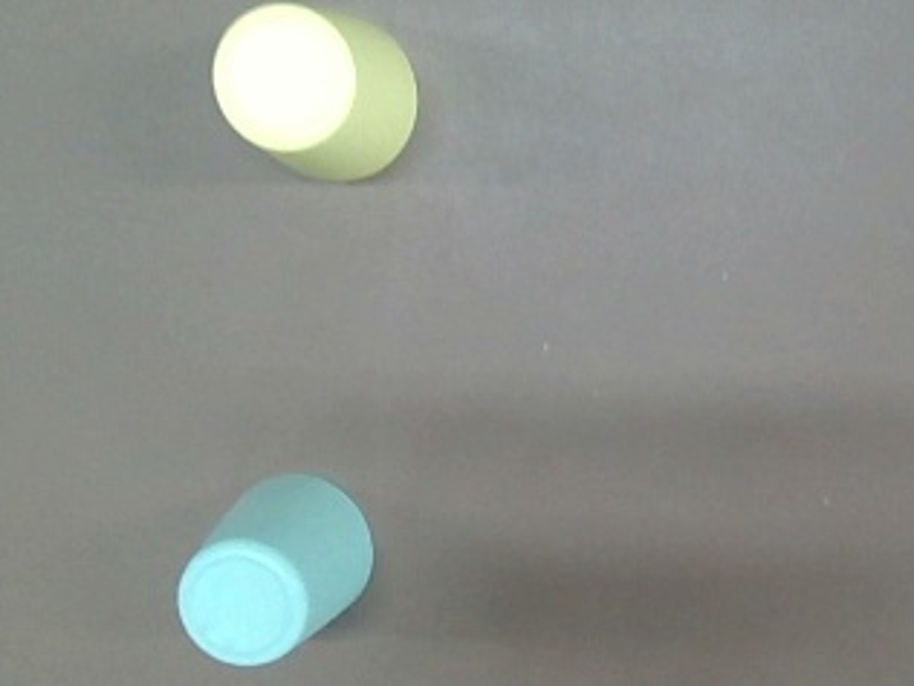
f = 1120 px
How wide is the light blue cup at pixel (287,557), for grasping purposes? 6.5 centimetres.
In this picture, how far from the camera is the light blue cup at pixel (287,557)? 47.3 centimetres.
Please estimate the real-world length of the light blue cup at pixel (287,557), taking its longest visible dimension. 9.7 centimetres.
